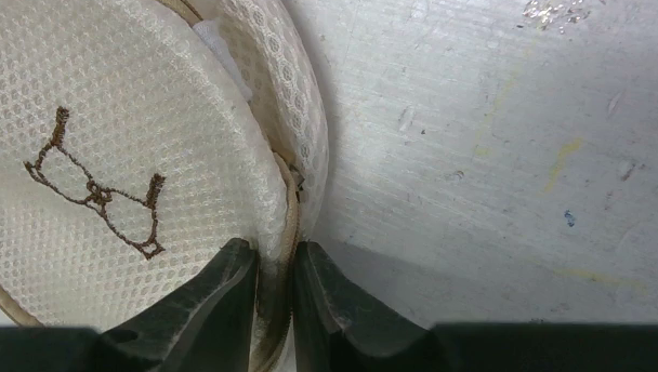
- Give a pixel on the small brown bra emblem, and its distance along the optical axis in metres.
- x=102, y=193, 0.15 m
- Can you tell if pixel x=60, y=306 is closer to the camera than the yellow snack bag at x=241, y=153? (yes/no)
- This image doesn't seem to have a yellow snack bag in it.
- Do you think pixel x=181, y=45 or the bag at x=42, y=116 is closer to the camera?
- Pixel x=181, y=45
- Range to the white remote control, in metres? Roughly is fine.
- This photo doesn't show any white remote control.
